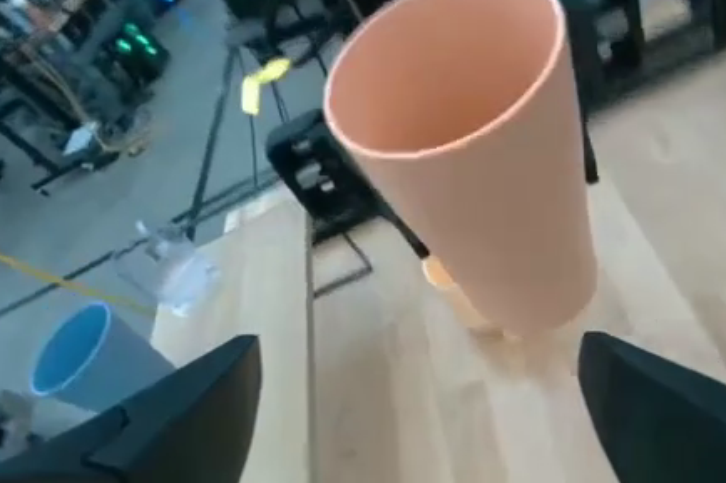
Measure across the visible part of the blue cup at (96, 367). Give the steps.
Physical size: about 7.0 cm
Opposite edges: (64, 400), (134, 331)
Size in the image = sqrt((134 - 64)^2 + (400 - 331)^2) = 98 px
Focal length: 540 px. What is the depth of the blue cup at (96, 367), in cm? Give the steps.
Distance = focal length * physical size / size in the image = 540 * 7.0 / 98 = 38.6 cm
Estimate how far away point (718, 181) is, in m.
0.516
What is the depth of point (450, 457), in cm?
48.3
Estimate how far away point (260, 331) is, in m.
0.482
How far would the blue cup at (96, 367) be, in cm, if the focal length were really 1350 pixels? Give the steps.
Distance = focal length * physical size / size in the image = 1350 * 7.0 / 98 = 96.4 cm
